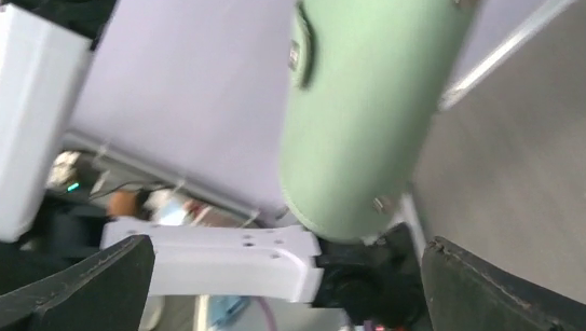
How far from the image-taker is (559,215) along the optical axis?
42.3 cm

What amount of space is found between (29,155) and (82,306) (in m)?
0.260

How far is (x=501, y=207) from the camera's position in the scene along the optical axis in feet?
1.568

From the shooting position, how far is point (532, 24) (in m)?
0.573

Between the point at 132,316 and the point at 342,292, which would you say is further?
the point at 342,292

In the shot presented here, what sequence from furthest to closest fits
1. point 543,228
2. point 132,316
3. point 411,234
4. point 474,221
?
point 411,234
point 474,221
point 543,228
point 132,316

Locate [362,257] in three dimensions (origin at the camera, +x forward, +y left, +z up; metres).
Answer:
(0.452, -0.067, -0.090)

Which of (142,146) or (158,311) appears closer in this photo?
(142,146)

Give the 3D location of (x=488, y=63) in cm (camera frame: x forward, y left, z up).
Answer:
(61.4, -25.5, 13.4)

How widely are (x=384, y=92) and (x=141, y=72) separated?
59.1cm

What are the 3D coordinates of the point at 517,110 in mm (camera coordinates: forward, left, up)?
(515, -247, 60)

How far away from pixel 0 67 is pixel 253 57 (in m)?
0.399

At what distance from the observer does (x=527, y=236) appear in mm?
441

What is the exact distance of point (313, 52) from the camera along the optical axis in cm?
15.4

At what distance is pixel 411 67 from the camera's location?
0.121 meters

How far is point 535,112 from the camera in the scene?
1.614ft

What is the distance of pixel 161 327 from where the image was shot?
352.6 cm

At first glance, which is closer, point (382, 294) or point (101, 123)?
point (382, 294)

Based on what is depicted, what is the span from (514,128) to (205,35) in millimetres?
399

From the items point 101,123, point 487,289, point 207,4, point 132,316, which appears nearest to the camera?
point 487,289

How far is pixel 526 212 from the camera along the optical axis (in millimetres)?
451

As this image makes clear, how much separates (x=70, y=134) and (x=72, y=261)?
15.72 inches

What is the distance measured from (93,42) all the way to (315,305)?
0.300m
